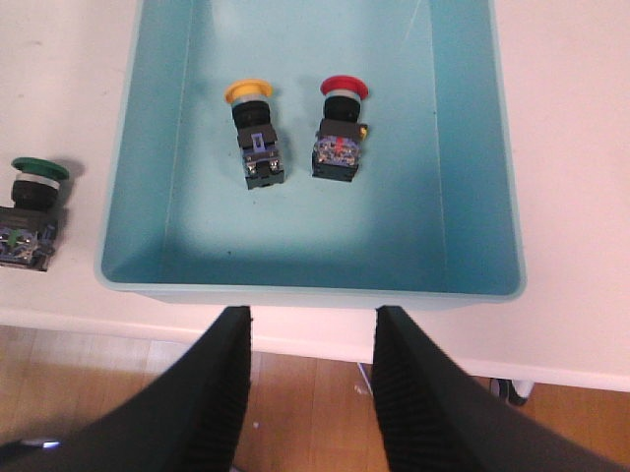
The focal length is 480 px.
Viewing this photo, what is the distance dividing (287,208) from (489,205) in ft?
0.487

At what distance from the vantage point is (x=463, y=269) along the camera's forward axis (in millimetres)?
346

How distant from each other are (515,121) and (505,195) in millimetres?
162

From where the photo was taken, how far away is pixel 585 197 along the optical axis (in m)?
0.406

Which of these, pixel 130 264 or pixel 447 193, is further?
pixel 447 193

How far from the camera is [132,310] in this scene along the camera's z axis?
35.0 centimetres

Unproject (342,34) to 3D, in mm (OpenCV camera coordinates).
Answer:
(27, -169, 433)

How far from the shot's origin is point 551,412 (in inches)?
43.49

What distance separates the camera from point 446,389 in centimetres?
7.8

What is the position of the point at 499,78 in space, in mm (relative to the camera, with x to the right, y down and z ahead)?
(119, -93, 309)

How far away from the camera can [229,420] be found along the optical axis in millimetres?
93

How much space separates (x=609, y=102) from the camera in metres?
0.437

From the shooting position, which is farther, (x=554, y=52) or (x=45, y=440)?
(x=45, y=440)

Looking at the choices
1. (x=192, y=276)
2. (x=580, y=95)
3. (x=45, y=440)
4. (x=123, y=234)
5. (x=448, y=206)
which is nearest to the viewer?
(x=123, y=234)

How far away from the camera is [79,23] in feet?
1.382

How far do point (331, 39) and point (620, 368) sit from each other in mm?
351

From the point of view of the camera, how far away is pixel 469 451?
60 mm

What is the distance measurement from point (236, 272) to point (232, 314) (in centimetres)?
25.6

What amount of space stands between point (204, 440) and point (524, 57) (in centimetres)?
46.5

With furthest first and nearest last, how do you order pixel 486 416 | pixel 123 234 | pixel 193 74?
pixel 193 74 > pixel 123 234 > pixel 486 416

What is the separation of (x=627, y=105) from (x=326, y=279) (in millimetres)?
317

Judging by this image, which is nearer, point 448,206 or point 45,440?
point 448,206

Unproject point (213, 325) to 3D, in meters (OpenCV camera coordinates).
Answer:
(-0.020, 0.021, 0.100)
